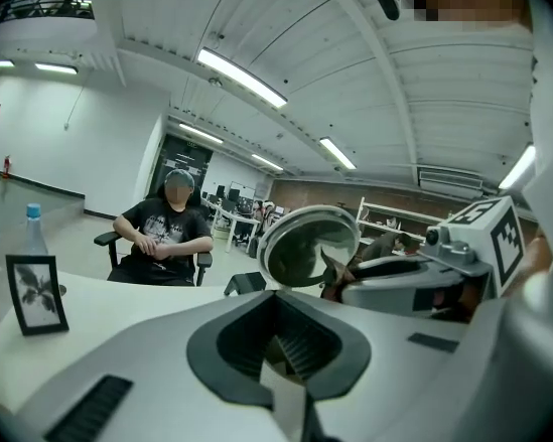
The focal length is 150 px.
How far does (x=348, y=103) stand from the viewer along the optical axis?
5.742ft

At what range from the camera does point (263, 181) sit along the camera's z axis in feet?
16.893

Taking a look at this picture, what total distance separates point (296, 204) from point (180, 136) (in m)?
4.529

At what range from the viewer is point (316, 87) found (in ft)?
5.367

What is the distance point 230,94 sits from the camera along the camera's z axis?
6.233ft

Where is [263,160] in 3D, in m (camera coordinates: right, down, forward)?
(-0.406, -1.891, 4.540)

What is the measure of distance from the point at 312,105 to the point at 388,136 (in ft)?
4.606

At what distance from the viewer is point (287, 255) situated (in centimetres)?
17.6

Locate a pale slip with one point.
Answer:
(286, 404)

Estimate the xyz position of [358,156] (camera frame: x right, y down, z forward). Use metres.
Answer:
(1.941, -1.525, 3.207)

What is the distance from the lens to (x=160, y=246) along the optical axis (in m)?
0.694

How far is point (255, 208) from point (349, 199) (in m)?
2.614

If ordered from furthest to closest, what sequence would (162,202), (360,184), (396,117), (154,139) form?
(360,184) > (154,139) > (396,117) > (162,202)

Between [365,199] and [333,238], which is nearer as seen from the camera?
[333,238]

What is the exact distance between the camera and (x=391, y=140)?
213.9cm

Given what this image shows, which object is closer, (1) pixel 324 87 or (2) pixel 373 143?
(1) pixel 324 87

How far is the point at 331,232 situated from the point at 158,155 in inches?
235.98

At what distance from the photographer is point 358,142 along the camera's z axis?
2645mm
